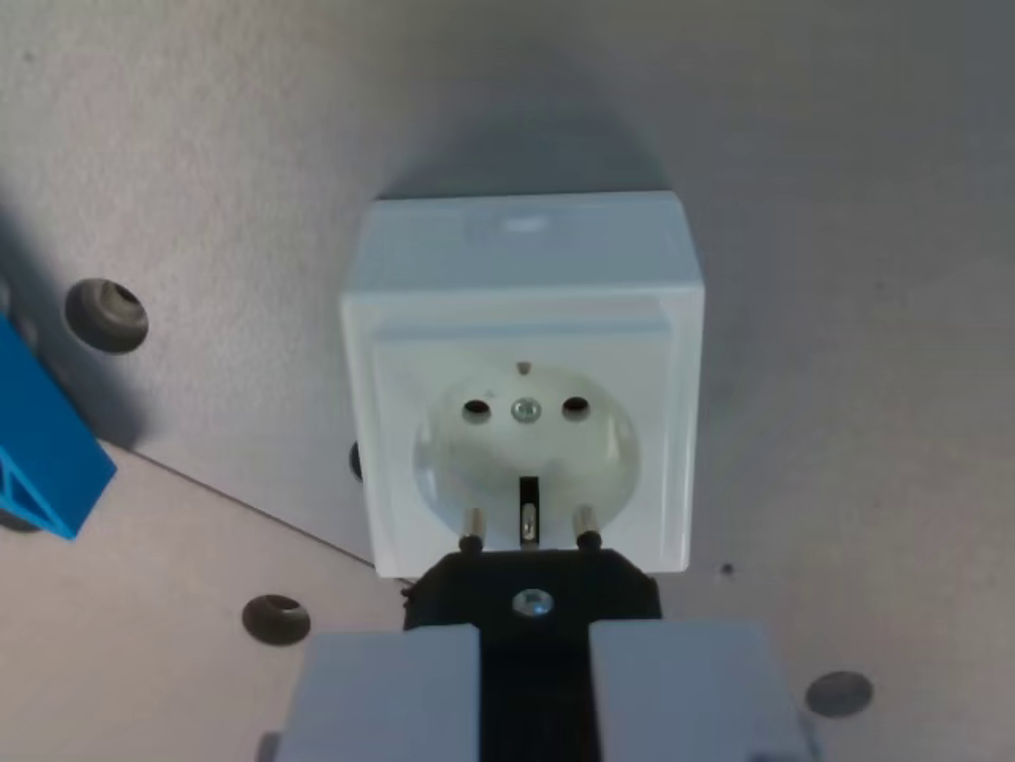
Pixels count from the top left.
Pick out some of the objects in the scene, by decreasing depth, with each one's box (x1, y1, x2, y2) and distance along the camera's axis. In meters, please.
blue plastic part: [0, 316, 116, 540], 0.203 m
white power socket: [341, 192, 704, 576], 0.159 m

